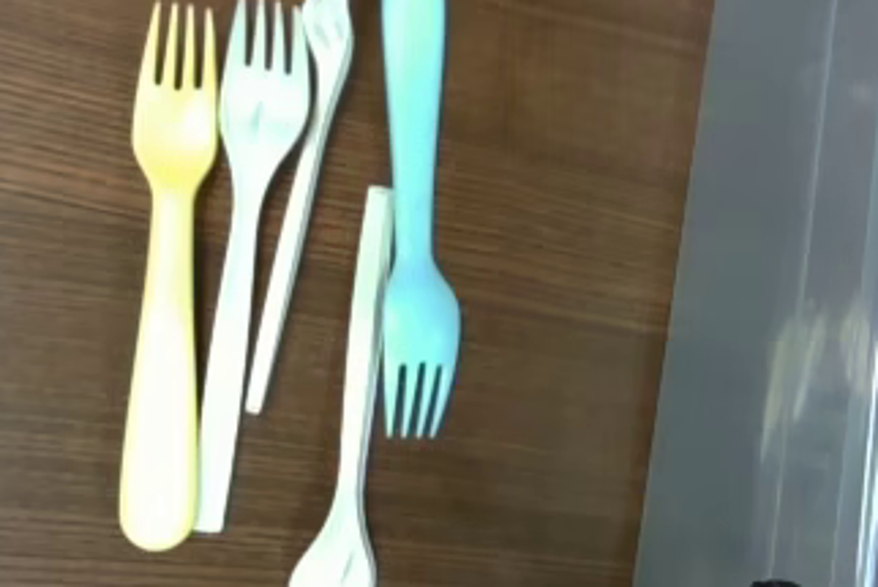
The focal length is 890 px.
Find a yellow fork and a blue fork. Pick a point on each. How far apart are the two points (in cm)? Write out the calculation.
Yellow fork: pixel (175, 99), depth ~ 26.8 cm
Blue fork: pixel (424, 323), depth ~ 27.3 cm
Offset in the image plane ~ 10.2 cm
Depth offset = 27.3 - 26.8 = 0.5 cm
Distance = sqrt(offset in the image plane**2 + depth offset**2) = sqrt(10.2**2 + 0.5**2) = 10.2 cm
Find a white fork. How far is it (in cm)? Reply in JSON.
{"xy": [334, 580], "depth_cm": 26.3}
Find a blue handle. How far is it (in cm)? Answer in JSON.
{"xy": [413, 6], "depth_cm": 29.1}
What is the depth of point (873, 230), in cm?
22.7
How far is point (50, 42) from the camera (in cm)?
26.6
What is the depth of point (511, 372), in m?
0.292
